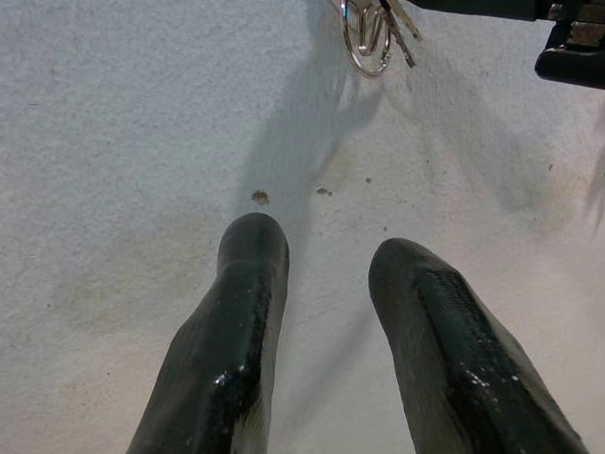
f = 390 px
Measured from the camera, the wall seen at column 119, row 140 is 16.4 cm away.
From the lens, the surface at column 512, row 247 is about 29.4 cm away.
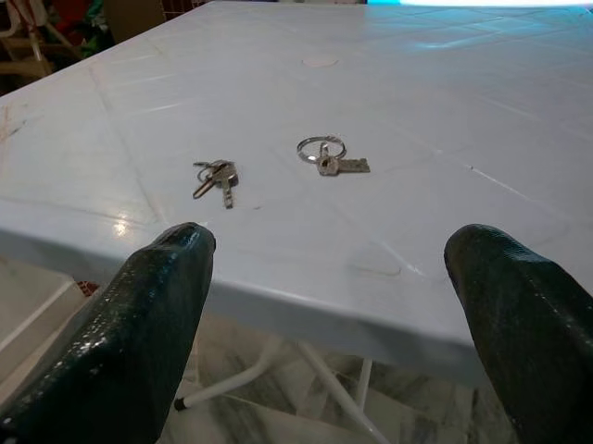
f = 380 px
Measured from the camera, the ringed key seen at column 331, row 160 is 30.6 cm away.
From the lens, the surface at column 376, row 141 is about 33.1 cm away.
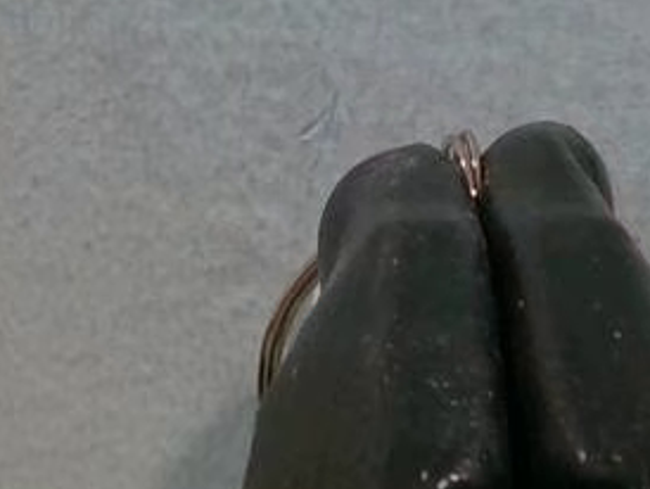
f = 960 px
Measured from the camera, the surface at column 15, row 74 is 16.3 cm away.
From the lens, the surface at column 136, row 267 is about 15.5 cm away.
